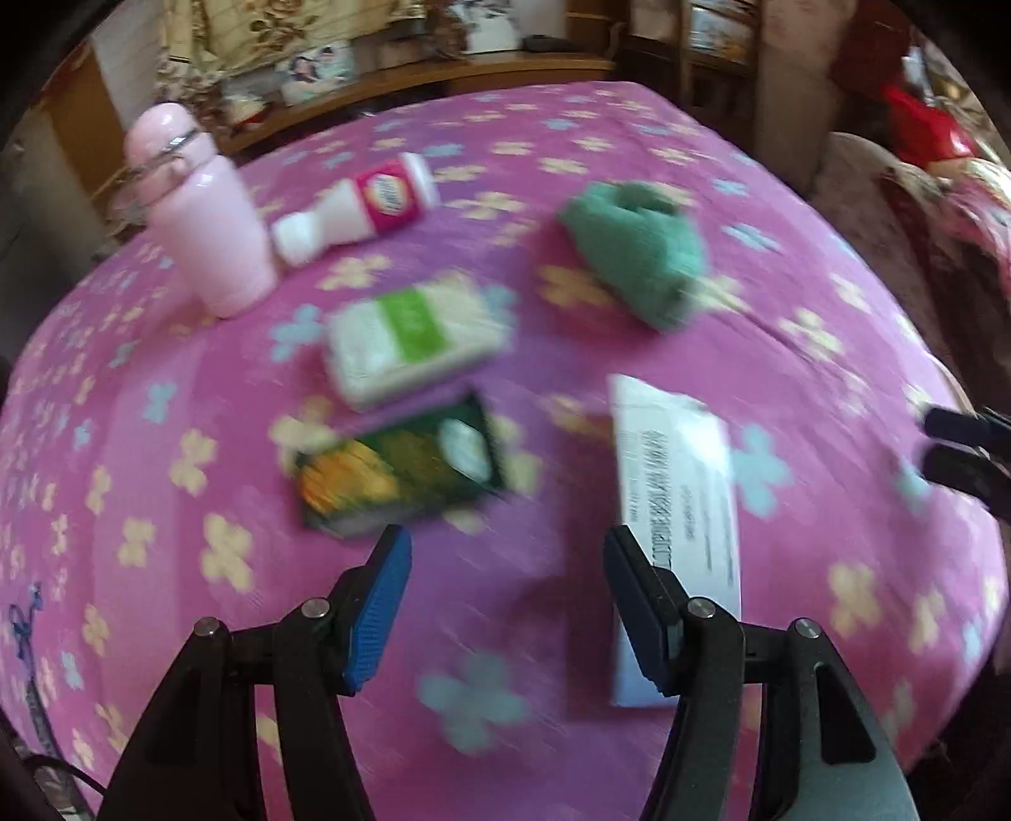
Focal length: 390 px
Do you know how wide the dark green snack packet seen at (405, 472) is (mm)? About 40mm.
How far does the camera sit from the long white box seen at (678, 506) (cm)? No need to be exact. About 12cm.
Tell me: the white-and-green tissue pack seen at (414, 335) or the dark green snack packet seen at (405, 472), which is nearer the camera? The closer one is the dark green snack packet.
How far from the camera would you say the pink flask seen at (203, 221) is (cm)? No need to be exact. Approximately 15cm.
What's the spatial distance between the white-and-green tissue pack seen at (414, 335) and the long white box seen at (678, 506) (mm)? 132mm or so.
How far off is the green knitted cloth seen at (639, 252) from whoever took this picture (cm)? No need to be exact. It's about 16cm away.
